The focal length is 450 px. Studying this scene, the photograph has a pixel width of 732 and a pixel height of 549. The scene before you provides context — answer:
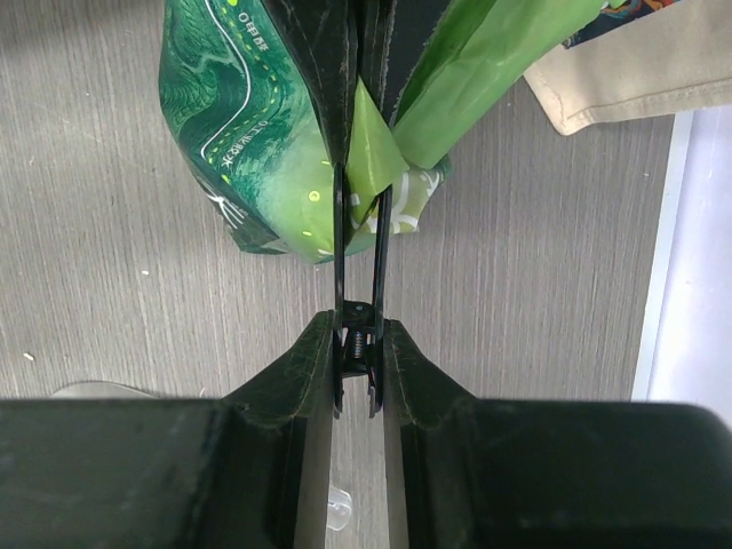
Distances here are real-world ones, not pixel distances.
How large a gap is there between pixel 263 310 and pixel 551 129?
0.26m

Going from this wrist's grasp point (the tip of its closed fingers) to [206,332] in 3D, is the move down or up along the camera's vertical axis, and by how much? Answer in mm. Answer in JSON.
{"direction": "down", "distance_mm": 23}

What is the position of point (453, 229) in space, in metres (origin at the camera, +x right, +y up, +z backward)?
(0.065, 0.034, -0.342)

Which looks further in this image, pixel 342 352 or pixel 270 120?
pixel 270 120

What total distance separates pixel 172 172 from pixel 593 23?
11.12 inches

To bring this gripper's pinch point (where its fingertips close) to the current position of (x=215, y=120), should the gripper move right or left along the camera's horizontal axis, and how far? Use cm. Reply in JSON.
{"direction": "left", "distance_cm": 6.4}

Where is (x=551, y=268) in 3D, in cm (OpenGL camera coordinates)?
(15.2, 0.5, -37.0)

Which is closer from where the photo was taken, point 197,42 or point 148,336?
point 197,42

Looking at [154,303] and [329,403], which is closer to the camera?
[329,403]

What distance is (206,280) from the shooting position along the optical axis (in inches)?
12.15

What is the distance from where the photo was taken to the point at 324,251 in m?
0.17

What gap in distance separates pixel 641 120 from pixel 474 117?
27.4 cm

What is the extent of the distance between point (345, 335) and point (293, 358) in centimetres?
3.4

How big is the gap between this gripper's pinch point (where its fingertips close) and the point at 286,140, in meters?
0.08

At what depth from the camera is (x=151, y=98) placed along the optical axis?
0.28 metres

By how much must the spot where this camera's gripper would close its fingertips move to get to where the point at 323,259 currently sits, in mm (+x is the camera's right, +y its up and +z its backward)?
(-14, 24, -23)

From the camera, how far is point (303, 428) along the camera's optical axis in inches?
2.40

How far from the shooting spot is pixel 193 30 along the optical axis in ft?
0.63

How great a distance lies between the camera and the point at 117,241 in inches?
11.41

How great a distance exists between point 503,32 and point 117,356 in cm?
30.2

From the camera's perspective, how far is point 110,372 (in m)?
0.31

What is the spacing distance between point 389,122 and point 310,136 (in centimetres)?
5.3

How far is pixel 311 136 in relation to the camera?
170 millimetres

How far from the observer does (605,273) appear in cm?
38.3

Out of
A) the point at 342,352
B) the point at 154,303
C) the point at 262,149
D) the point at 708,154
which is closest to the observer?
the point at 342,352

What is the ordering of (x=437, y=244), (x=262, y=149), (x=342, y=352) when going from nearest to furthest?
(x=342, y=352)
(x=262, y=149)
(x=437, y=244)

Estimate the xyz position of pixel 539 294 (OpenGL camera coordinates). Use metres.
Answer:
(0.143, -0.017, -0.372)
